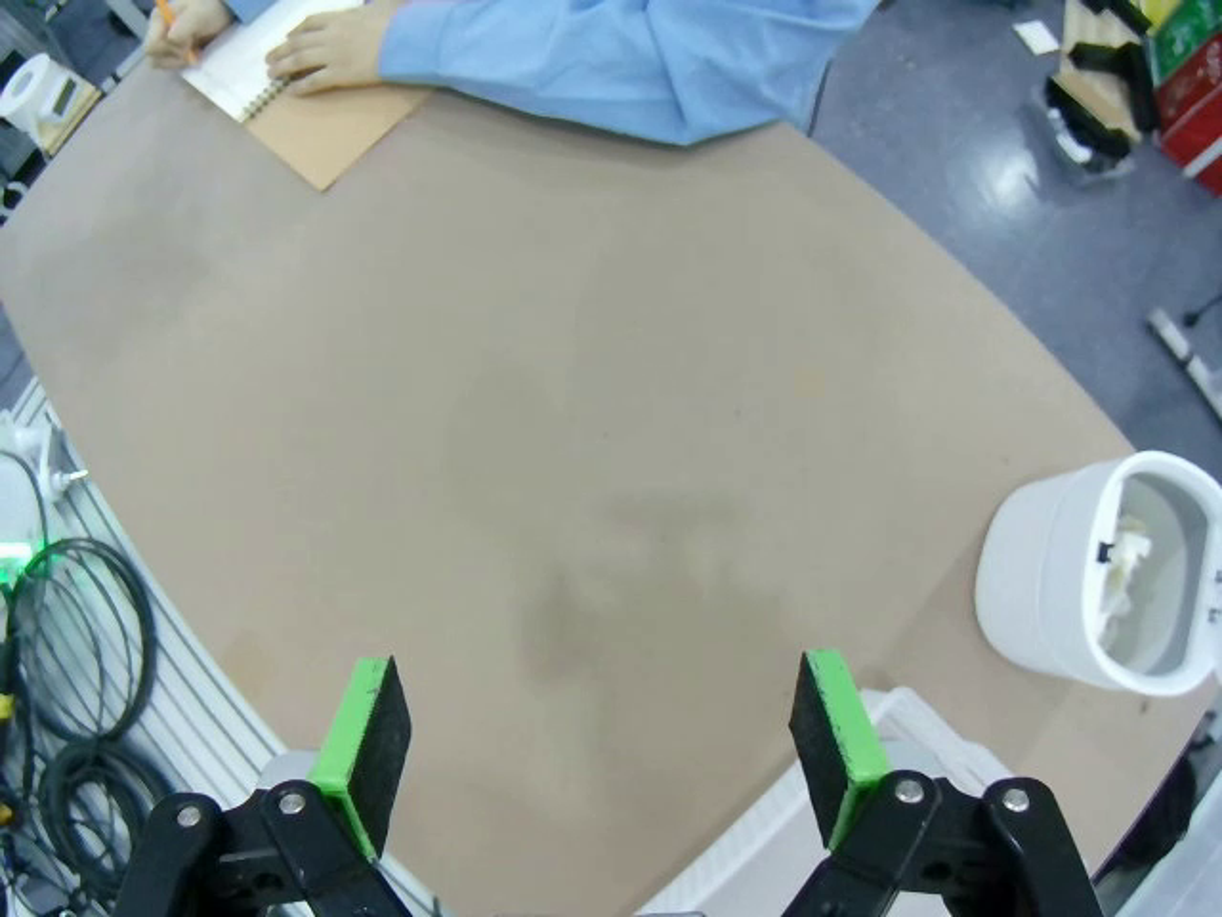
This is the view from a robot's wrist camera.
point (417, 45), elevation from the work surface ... 4.7cm
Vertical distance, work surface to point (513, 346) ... 0.0cm
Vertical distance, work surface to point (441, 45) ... 4.9cm
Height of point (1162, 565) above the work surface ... 6.2cm
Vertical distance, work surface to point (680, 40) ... 7.5cm
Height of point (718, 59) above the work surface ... 6.9cm
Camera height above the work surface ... 44.7cm
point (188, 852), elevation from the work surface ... 37.1cm
